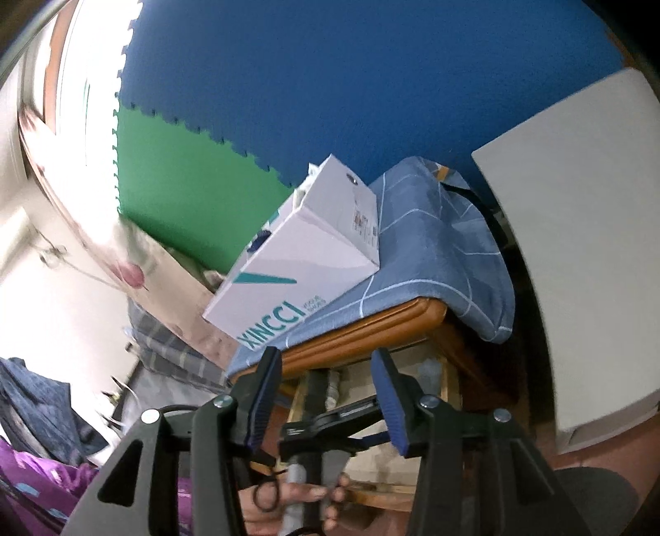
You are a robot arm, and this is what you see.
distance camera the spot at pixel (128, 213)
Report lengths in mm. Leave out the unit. 826
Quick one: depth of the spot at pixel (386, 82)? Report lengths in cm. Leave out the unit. 37.1
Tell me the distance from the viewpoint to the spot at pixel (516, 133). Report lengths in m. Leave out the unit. 0.251
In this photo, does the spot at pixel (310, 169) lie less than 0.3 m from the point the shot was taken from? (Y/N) N.
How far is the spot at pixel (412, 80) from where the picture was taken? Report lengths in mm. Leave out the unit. 350
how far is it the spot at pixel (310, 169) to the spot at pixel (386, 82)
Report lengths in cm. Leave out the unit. 26.1
